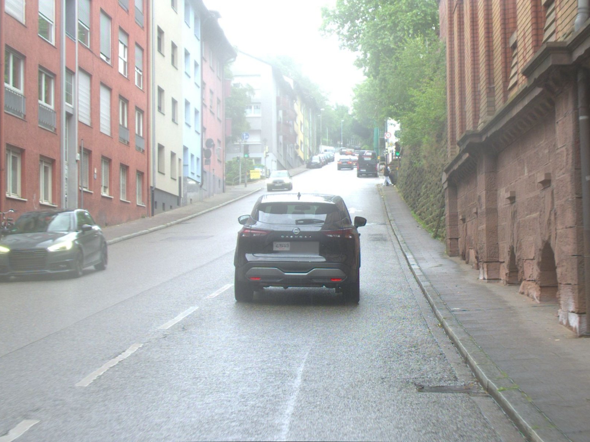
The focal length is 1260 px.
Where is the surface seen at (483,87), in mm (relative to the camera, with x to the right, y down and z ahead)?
(3725, -2621, 24950)

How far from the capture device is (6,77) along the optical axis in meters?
33.6

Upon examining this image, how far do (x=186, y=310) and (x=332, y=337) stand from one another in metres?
3.28

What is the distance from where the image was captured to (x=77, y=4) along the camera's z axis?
42614 millimetres

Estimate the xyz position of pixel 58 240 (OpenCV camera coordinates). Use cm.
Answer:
(-467, 39, 2487)

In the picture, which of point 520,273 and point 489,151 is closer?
point 520,273

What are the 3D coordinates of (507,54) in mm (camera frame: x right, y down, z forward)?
(3485, -2715, 20774)

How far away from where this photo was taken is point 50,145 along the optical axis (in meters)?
38.2

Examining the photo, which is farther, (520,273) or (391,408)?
(520,273)

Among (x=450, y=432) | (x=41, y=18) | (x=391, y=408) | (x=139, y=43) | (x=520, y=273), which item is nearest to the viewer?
(x=450, y=432)

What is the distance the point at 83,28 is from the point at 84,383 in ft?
110

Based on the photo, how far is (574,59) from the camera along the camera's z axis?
12700mm

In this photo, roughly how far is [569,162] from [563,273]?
300 centimetres

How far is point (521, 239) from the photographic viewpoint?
19.3m

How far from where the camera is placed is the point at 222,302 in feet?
59.0

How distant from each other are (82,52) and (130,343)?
97.7 feet

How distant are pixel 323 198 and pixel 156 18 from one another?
1593 inches

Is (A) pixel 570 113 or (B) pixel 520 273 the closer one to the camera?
(A) pixel 570 113

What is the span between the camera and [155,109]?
56.2 metres

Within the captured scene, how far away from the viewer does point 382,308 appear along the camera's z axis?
57.8ft

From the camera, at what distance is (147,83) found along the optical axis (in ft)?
177

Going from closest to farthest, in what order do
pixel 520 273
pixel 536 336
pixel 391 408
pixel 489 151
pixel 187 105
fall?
pixel 391 408 → pixel 536 336 → pixel 520 273 → pixel 489 151 → pixel 187 105

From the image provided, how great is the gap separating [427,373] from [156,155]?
45.3 metres
